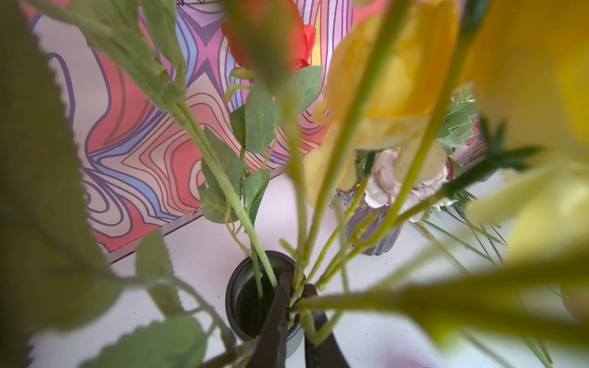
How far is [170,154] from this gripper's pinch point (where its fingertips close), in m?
0.371

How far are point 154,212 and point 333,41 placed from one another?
1.651 feet

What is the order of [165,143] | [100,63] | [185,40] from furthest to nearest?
[165,143] → [185,40] → [100,63]

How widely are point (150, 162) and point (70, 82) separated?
0.141 metres

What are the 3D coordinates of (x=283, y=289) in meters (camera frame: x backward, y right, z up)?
(-0.091, -0.005, -0.045)

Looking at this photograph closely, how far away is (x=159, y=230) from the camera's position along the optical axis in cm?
43.8

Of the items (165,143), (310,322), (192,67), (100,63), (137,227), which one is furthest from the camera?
(137,227)

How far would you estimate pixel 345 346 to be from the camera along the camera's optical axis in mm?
325

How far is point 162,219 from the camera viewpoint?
44.2 centimetres

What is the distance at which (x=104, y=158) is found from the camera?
1.029ft

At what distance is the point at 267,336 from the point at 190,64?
359 mm

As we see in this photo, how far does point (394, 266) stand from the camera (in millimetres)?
404

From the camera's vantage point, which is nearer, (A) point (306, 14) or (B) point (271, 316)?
(B) point (271, 316)

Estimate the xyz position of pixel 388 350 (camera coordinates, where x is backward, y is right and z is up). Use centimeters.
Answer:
(-32.3, 14.5, -25.1)

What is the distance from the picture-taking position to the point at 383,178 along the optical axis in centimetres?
16.7

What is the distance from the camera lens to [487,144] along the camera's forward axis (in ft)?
0.246

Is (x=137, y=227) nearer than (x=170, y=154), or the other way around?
(x=170, y=154)

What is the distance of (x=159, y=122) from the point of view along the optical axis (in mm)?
332

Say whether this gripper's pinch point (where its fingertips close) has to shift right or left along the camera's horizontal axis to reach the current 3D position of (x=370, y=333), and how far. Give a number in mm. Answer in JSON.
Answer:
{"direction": "right", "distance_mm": 121}

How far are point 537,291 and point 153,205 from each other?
1.636 feet

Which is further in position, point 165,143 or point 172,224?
point 172,224

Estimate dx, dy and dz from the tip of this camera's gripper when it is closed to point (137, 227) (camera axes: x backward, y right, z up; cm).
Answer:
(-32.3, -32.2, -3.9)

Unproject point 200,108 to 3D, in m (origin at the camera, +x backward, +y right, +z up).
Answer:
(-0.357, -0.166, 0.117)

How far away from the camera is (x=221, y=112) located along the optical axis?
0.385 m

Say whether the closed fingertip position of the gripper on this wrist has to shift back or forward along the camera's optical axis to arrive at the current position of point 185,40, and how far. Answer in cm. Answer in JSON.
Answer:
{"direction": "forward", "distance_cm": 19.7}

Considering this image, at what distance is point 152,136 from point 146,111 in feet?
0.132

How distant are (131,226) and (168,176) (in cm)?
12.5
